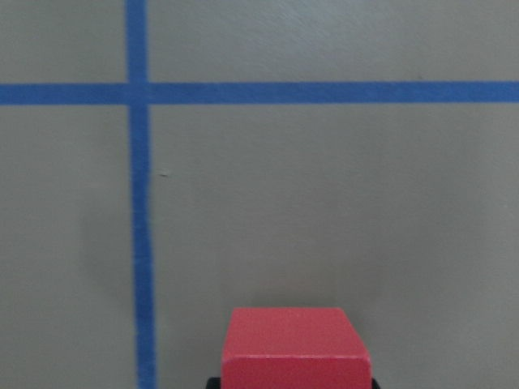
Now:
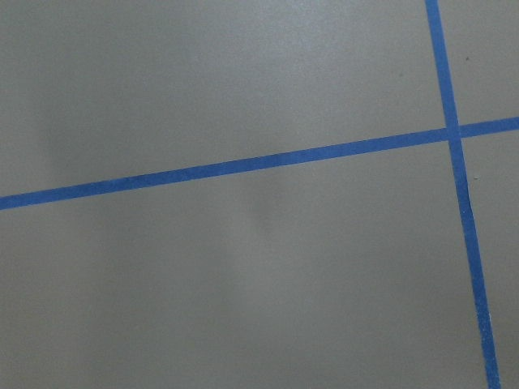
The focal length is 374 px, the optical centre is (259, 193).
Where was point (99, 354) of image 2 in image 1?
out of view
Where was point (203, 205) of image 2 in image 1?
out of view
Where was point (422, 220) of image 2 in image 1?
[67, 229]
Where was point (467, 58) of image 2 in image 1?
out of view
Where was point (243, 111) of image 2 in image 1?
out of view
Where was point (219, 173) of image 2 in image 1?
out of view
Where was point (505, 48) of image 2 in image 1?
out of view
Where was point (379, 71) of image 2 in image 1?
out of view
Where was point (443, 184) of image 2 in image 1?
[110, 176]
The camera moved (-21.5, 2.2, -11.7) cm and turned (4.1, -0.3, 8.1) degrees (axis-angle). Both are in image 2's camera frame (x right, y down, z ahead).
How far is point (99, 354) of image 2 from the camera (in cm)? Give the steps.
Match in image 1: out of view, so can't triangulate
Depth by eye ≈ 29.3 cm
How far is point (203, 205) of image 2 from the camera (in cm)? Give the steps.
Match in image 1: out of view, so can't triangulate
Depth by eye ≈ 29.5 cm
